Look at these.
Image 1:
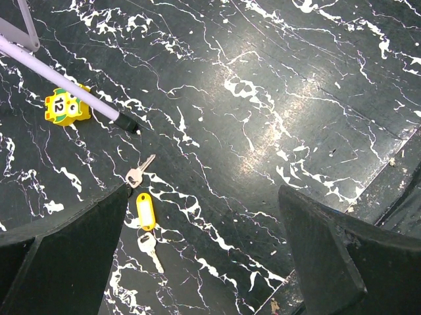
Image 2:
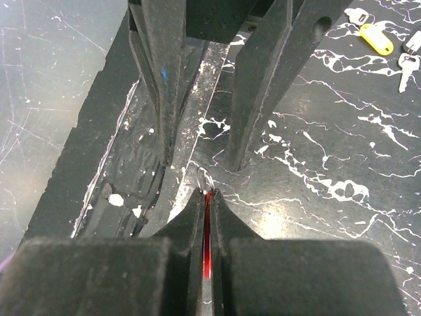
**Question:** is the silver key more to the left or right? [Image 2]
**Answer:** right

